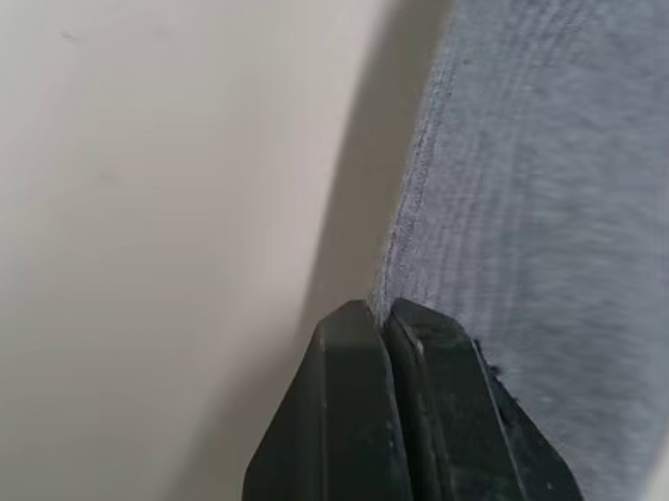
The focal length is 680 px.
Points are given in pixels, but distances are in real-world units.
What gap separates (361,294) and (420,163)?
0.03m

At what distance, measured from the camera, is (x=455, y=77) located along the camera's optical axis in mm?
110

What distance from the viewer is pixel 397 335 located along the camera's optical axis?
79mm

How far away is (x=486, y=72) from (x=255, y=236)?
4.7 centimetres

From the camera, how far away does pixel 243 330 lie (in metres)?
0.11

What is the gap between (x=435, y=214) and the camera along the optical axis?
0.10m

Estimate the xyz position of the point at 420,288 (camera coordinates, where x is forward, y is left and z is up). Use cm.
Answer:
(9.8, -1.2, -0.5)

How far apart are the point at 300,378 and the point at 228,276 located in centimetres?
4.6

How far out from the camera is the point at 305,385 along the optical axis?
0.07 m

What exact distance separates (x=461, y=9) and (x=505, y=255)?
0.04 metres

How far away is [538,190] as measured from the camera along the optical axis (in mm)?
112

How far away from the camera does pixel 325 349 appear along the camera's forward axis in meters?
0.07

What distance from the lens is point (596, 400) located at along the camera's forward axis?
4.22 inches

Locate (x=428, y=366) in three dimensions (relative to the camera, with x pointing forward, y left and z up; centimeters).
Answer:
(7.1, -1.0, -1.2)

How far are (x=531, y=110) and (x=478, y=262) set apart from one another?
1.18 inches

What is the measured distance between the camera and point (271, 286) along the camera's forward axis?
114mm

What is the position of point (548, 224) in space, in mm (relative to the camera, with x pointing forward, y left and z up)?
(112, -35, 4)

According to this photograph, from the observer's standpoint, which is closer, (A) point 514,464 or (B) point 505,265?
(A) point 514,464

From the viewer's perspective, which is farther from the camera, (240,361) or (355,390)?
(240,361)

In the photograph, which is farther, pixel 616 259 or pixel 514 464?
pixel 616 259

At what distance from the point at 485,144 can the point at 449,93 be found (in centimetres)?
1.0
